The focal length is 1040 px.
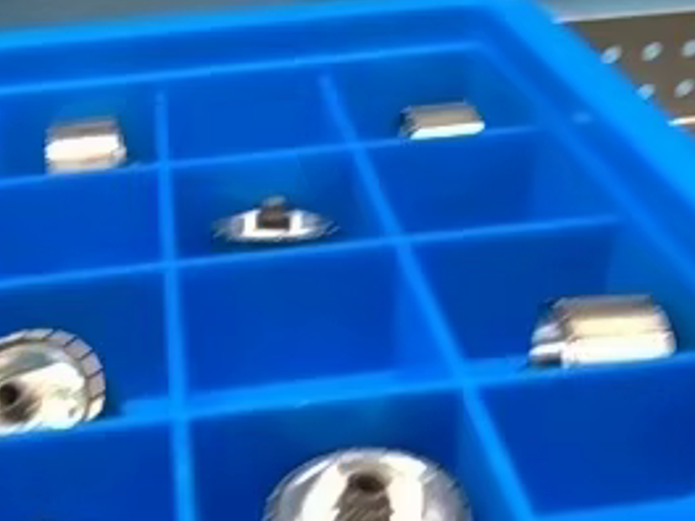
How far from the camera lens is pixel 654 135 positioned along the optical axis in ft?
0.780

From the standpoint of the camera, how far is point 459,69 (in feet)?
1.080

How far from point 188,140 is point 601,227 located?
0.444 ft

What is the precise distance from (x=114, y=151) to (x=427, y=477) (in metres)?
0.160

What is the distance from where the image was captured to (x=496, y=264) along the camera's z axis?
0.241 meters

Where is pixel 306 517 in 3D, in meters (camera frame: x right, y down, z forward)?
(-0.007, 0.043, 0.170)

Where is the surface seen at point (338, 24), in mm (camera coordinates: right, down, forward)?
(-3, -69, 323)

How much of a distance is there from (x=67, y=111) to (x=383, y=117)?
95 mm

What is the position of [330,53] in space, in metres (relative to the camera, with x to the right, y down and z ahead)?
(-0.005, -0.061, 0.326)

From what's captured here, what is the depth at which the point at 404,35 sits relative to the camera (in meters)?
0.328

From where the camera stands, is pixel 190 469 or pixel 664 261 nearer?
pixel 190 469

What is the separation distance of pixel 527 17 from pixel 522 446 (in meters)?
0.161

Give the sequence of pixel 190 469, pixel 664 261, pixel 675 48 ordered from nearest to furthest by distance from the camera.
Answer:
1. pixel 190 469
2. pixel 664 261
3. pixel 675 48

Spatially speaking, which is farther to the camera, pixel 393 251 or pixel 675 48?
pixel 675 48

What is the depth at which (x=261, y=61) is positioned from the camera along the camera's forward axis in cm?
32.3

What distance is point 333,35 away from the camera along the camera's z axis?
324 millimetres

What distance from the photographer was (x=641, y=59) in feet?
1.299

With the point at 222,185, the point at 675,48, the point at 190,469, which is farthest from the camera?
the point at 675,48

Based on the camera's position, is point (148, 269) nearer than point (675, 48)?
Yes

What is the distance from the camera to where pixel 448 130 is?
29.3 cm

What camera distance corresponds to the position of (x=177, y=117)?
31.7 cm

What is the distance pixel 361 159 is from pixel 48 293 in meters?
0.090
